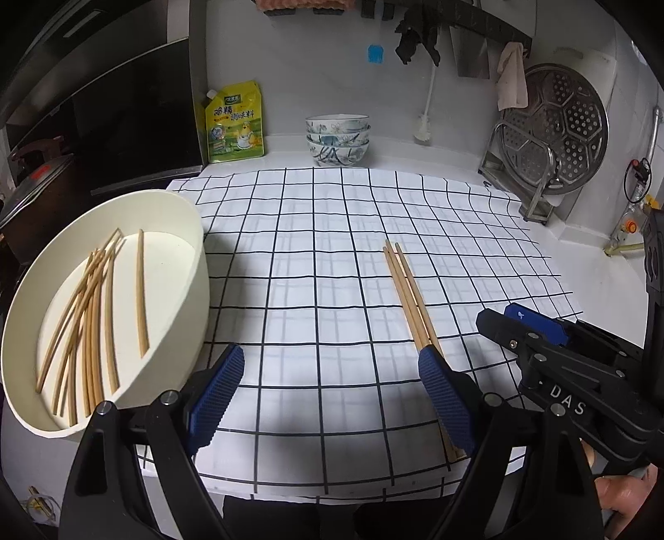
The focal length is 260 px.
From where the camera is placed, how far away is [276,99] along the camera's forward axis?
0.427m

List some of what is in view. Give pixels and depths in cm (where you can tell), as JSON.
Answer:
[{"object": "yellow seasoning pouch", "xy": [235, 121], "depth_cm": 43.4}, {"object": "cream round tub", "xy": [182, 291]}, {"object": "steamer plate", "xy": [551, 128]}]

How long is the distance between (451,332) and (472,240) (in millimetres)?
175

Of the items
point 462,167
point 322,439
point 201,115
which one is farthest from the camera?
point 462,167

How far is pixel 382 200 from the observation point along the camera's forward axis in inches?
14.88

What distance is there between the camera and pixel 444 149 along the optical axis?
51.4cm

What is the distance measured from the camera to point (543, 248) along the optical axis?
0.340m

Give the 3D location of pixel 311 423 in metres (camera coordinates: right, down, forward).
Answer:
(-0.015, 0.106, 0.164)

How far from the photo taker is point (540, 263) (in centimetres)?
30.9

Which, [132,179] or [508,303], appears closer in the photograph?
[508,303]

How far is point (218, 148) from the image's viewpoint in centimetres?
45.4

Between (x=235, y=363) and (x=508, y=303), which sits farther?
(x=508, y=303)

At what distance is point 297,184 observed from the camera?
0.383m

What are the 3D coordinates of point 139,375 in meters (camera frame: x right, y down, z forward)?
(-0.105, 0.053, 0.102)

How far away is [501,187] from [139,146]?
81.0cm

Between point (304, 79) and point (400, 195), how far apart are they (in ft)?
1.038

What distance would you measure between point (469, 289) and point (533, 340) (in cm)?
17.7

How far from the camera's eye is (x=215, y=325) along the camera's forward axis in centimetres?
21.6
